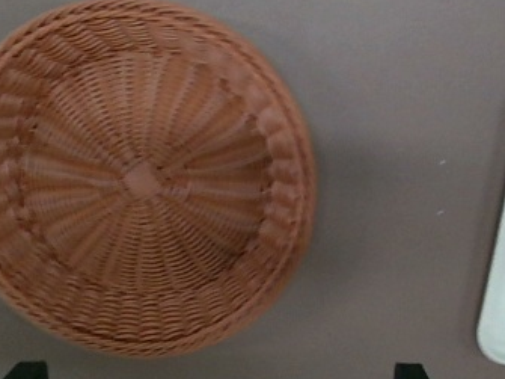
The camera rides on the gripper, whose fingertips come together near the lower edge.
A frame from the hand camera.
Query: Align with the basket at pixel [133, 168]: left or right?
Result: Left.
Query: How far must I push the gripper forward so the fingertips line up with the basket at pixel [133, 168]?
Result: 0.347 m.
